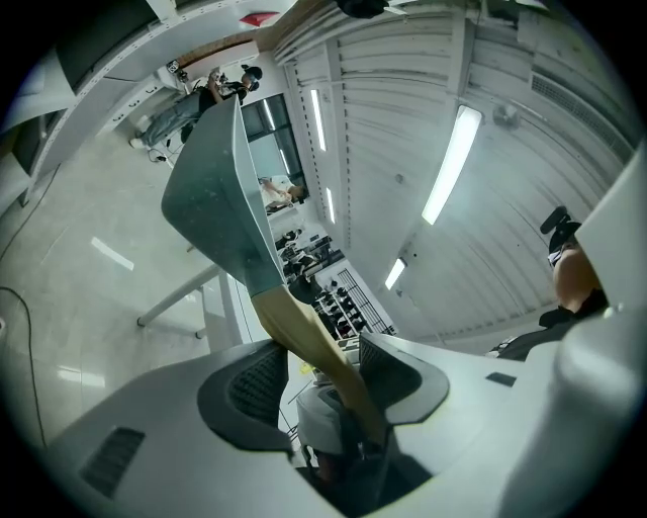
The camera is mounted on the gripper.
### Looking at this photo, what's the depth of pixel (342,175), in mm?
3498mm.

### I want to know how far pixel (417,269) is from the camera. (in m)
2.825m.

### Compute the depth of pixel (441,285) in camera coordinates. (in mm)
2344mm.

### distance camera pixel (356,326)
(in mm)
4004mm.

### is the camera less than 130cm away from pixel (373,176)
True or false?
False.

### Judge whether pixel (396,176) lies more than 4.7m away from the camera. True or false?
False.

